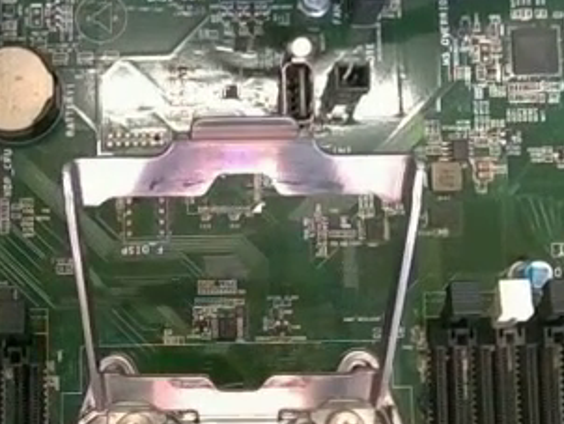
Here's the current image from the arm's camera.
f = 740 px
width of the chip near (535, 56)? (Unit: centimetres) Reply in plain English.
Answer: To fit around the chip near (535, 56), the fingers should spread 1.1 cm.
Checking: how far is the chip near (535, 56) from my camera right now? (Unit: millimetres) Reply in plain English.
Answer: Seen from the camera, the chip near (535, 56) lies at a depth of 173 mm.
